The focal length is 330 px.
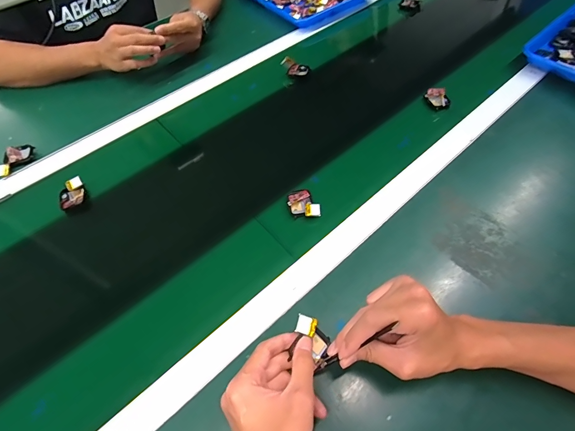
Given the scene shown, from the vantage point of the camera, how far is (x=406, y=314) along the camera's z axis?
0.29 meters

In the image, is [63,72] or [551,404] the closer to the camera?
[551,404]

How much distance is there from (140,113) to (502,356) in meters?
0.69

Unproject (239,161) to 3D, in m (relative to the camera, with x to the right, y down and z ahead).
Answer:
(-0.127, -0.144, 0.888)

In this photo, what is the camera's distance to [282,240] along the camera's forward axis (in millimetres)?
475

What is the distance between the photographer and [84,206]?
21.32 inches

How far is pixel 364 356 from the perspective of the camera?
323mm

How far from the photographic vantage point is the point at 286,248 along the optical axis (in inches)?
18.51

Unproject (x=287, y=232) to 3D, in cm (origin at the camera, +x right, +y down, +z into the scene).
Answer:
(0.1, 2.4, 48.0)

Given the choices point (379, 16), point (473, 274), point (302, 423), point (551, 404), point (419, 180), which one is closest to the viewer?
point (302, 423)

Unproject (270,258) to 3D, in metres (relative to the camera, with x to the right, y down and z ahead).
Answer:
(-0.024, 0.060, 0.477)

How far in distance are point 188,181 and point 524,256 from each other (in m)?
0.75

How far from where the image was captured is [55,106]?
67.5 centimetres

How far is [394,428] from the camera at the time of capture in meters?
0.34

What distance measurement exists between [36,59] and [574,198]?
3.210 ft

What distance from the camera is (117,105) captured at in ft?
2.22

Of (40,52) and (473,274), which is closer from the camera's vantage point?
(473,274)

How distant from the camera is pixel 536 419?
33.3cm

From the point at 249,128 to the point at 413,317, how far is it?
67.2 centimetres

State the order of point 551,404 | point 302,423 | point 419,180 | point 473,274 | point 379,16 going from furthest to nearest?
point 379,16
point 419,180
point 473,274
point 551,404
point 302,423

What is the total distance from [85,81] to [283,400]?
74.0 cm

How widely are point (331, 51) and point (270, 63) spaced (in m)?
0.86

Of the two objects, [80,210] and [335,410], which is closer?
[335,410]
